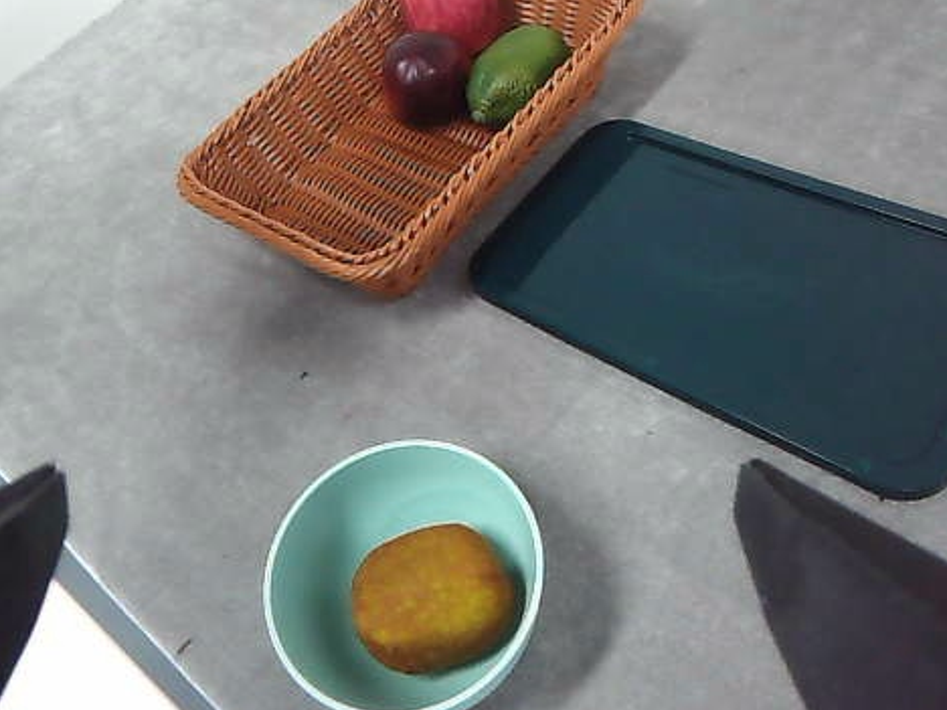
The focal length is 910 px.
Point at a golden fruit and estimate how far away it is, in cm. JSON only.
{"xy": [436, 597], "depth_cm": 38.4}
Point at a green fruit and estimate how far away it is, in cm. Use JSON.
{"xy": [517, 69], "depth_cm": 56.9}
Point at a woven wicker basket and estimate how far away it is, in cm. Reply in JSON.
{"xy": [326, 162], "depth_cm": 63.4}
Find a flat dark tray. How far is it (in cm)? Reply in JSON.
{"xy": [759, 298], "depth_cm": 48.3}
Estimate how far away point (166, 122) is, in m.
0.73
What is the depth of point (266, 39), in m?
0.78
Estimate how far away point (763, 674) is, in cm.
37.2
